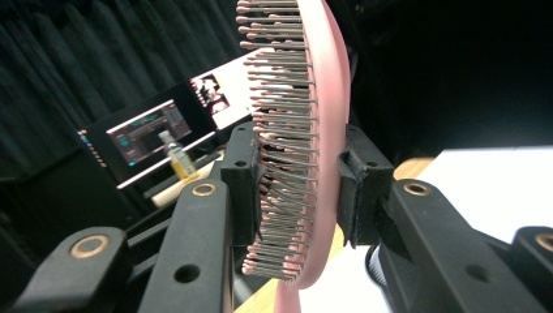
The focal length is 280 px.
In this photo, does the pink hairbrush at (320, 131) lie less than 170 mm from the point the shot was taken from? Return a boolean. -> true
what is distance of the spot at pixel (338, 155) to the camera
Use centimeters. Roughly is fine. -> I'd say 9 cm.
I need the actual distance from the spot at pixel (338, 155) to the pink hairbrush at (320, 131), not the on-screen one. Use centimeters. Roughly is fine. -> Estimated: 1 cm.
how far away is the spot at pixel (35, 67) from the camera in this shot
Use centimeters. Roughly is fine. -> It's about 160 cm away.
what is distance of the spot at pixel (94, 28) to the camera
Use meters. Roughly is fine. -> It's 1.75 m away.
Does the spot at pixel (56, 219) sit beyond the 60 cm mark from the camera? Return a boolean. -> true
